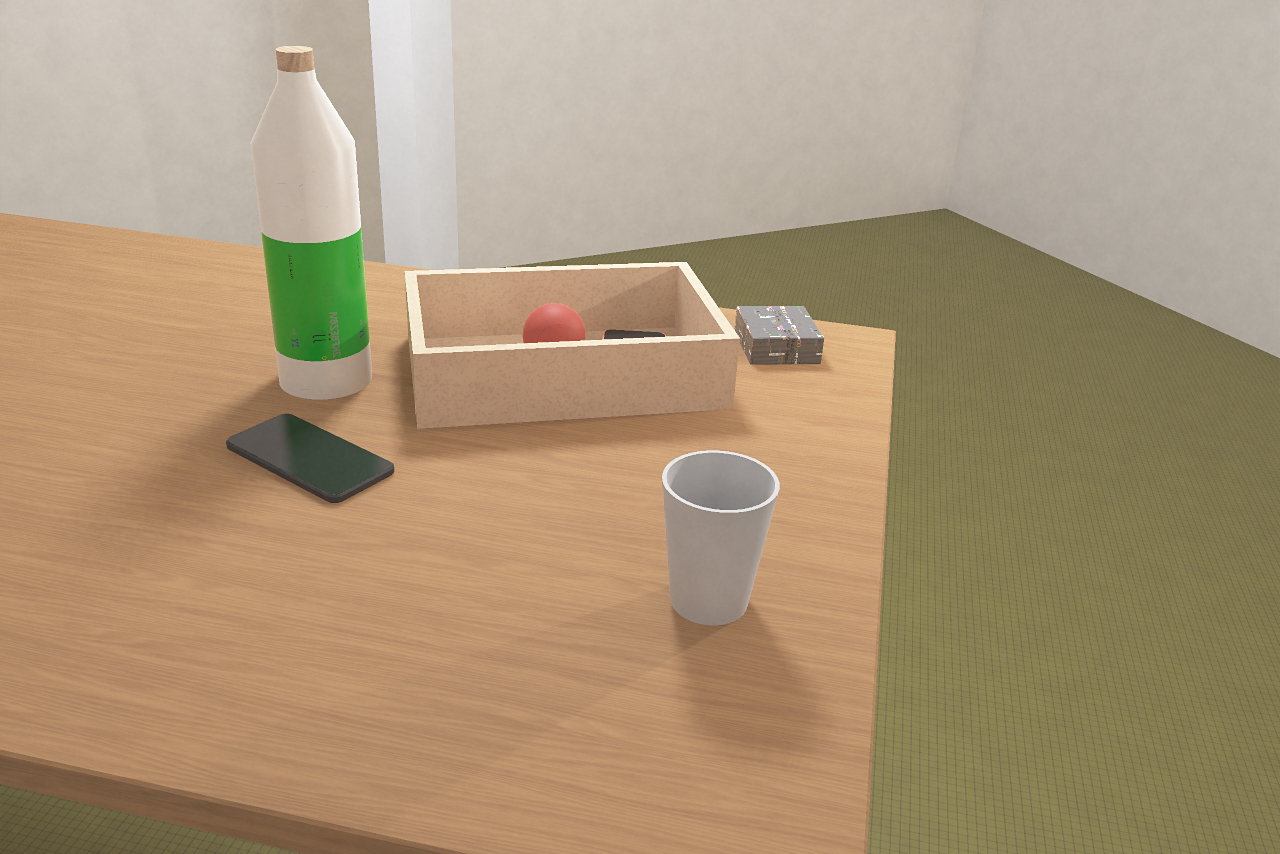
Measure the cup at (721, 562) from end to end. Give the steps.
Real span: about 12.2 cm
Edge pixels: (721, 451), (721, 624)
Apparent span = 624 - 451 = 173 px
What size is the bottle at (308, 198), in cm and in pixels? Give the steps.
Real span: about 31.5 cm
Edge pixels: (293, 46), (328, 398)
Apparent span = sqrt((328 - 293)^2 + (398 - 46)^2) = 354 px
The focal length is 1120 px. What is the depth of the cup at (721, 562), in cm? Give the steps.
Distance = focal length * real span / apparent span = 1120 * 12.2 / 173 = 79.0 cm
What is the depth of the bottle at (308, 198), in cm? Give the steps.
Distance = focal length * real span / apparent span = 1120 * 31.5 / 354 = 99.7 cm
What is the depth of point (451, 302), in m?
1.166
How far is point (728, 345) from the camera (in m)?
1.046
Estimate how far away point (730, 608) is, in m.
0.786
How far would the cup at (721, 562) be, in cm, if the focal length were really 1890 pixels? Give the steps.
Distance = focal length * real span / apparent span = 1890 * 12.2 / 173 = 133.3 cm
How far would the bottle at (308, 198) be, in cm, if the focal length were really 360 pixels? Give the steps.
Distance = focal length * real span / apparent span = 360 * 31.5 / 354 = 32.0 cm
